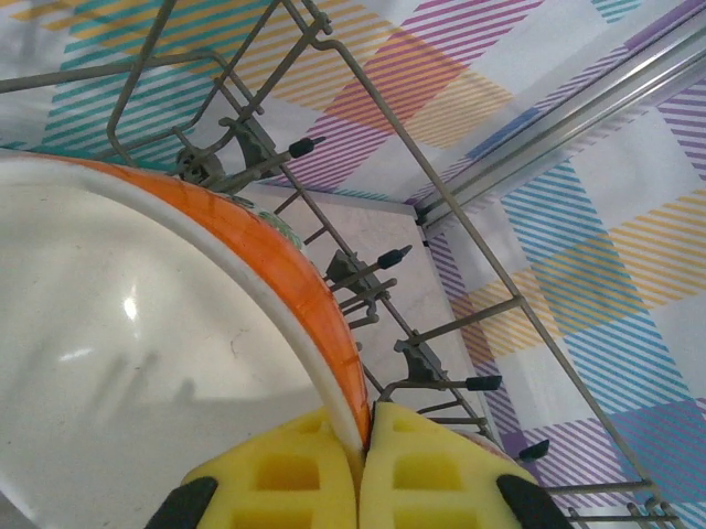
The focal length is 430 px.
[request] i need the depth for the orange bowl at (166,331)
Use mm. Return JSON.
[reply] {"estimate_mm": 136}
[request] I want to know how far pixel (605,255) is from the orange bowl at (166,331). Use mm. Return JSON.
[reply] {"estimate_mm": 450}
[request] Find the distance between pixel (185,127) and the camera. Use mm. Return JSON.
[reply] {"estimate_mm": 295}
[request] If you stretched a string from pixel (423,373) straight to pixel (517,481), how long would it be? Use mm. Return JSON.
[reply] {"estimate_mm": 244}
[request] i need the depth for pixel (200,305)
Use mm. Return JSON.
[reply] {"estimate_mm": 132}
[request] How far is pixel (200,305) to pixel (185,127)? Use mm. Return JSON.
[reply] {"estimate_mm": 205}
